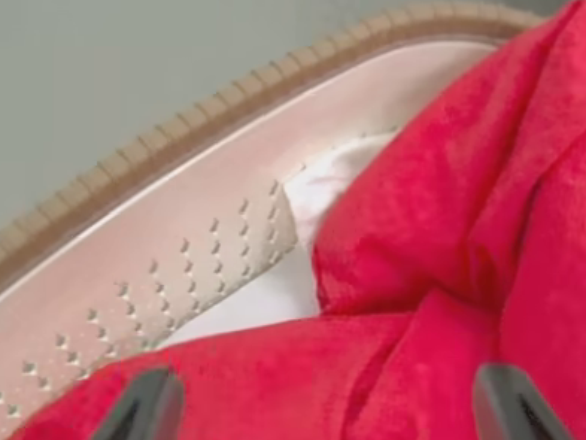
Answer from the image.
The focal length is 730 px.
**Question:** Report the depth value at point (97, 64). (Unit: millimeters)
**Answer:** Roughly 399 millimeters from the viewpoint.

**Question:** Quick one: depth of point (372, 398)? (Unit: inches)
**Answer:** About 8.2 inches from the camera.

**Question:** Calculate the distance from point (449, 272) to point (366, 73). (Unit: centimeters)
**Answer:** Somewhere around 7.0 centimeters.

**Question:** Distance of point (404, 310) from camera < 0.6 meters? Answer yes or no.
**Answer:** yes

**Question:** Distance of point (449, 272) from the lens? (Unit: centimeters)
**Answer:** Approximately 23.8 centimeters.

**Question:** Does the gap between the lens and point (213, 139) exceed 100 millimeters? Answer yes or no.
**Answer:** yes

